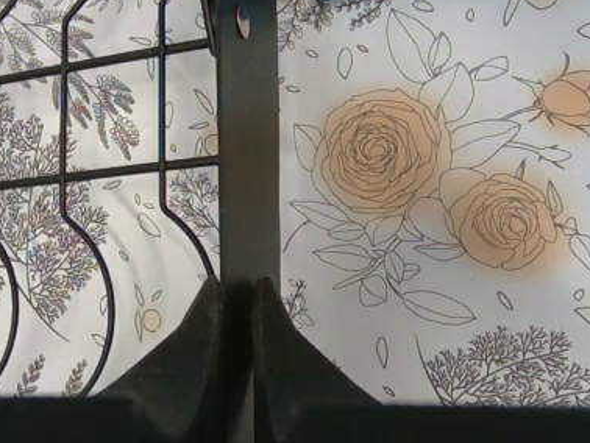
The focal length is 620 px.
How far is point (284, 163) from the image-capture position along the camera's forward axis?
19.6cm

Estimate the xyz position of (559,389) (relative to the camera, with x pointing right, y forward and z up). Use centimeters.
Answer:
(7.1, 17.0, -4.5)

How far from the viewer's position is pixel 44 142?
222 mm

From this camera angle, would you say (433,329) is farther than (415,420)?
Yes

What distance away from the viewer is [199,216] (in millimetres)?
203

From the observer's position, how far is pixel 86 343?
21.0 centimetres

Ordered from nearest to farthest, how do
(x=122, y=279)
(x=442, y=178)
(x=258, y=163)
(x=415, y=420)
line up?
(x=415, y=420), (x=258, y=163), (x=442, y=178), (x=122, y=279)

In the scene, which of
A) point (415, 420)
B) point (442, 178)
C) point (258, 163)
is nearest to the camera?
point (415, 420)

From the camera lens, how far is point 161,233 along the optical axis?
0.676 ft

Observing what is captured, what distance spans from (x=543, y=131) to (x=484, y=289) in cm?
4.7

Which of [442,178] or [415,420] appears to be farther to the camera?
[442,178]

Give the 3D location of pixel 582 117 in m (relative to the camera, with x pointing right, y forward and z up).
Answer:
(0.079, 0.175, 0.029)

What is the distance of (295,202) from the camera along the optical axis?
19.4 cm

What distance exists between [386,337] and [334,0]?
10.7cm

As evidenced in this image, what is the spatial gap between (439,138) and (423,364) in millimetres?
66

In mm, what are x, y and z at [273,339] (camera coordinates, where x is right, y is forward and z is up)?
(-4, 103, -20)

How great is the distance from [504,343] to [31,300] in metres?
0.160

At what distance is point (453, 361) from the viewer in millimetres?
178

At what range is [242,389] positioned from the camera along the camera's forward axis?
0.128 m

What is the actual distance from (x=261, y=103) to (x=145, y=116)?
64mm

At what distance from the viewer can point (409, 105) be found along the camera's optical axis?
0.188 metres

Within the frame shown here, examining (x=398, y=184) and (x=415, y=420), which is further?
(x=398, y=184)
